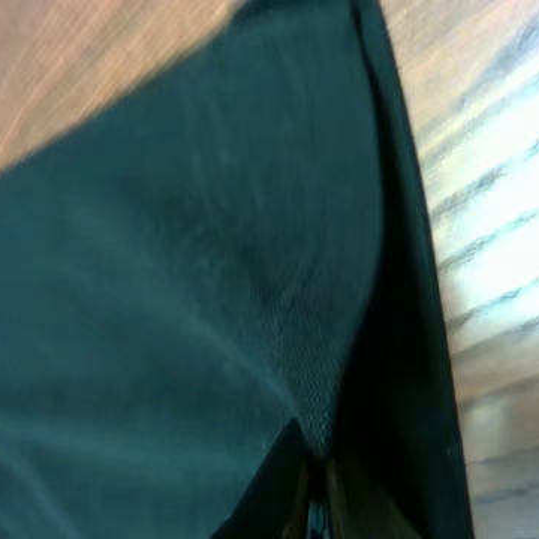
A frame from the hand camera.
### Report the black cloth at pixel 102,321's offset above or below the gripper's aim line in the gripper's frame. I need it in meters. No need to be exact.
0.03 down

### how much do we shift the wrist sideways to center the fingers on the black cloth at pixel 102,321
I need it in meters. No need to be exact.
0.08 to the left

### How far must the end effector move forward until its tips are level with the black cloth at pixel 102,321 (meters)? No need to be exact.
0.09

